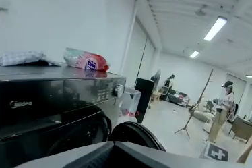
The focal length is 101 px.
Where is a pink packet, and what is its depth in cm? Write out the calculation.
Pixel: (87, 61)
Endpoints: (63, 55), (108, 65)
Size in the image = sqrt((108 - 63)^2 + (65 - 55)^2) = 46 px
Physical size: about 26.2 cm
Distance = focal length * physical size / size in the image = 101 * 26.2 / 46 = 57.5 cm
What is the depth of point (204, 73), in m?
4.111
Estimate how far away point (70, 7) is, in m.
0.798
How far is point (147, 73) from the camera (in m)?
4.808
